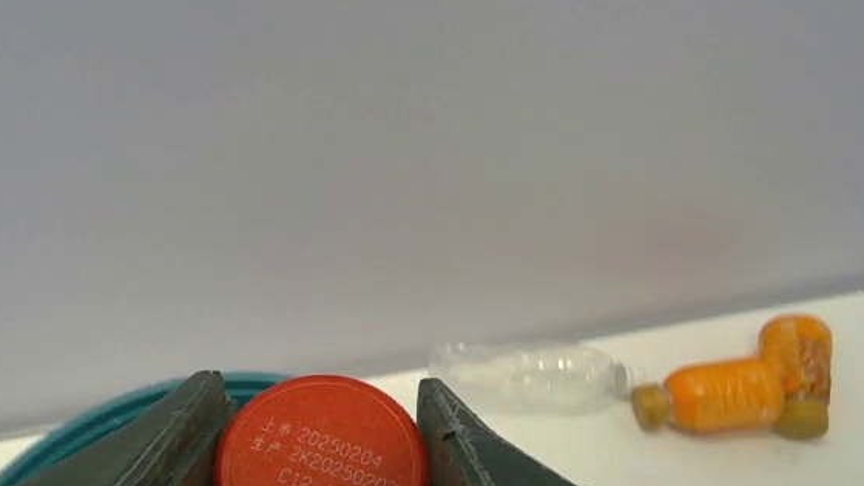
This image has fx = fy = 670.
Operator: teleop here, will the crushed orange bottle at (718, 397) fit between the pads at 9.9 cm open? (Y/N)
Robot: Y
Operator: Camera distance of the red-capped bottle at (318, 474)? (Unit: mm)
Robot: 113 mm
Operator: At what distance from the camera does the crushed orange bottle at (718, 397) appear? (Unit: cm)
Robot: 59.4 cm
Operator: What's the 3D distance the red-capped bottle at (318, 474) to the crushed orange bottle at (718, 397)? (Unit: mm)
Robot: 590 mm
